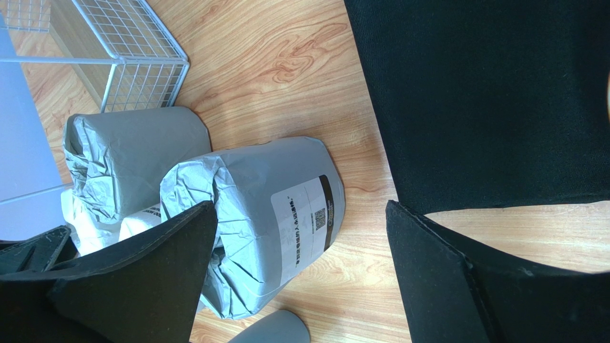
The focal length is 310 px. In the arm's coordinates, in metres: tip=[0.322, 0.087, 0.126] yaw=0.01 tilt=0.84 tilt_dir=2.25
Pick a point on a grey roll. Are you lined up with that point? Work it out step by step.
Grey roll: at (265, 215)
Spot straight below the gripper: (383, 161)
Offset right in the image ≈ -0.037 m
Offset up in the image ≈ -0.020 m
Image right, in the arm's axes = (cos(yaw), sin(yaw)) = (cos(0.01), sin(0.01)) = (1.000, 0.010)
Image up, in the arm's axes = (-sin(yaw), cos(yaw)) = (-0.010, 1.000)
Move = offset right × image right + offset up × image up = -0.037 × (1.000, 0.010) + (-0.020) × (-0.010, 1.000) = (-0.037, -0.020) m
Goal = tip + move = (0.322, 0.087) + (-0.037, -0.020) = (0.285, 0.067) m
Length of the move = √((-0.037)² + (-0.020)²) = 0.042 m
Lined up (within 0.02 m)? 0.042 ≥ 0.02, so no
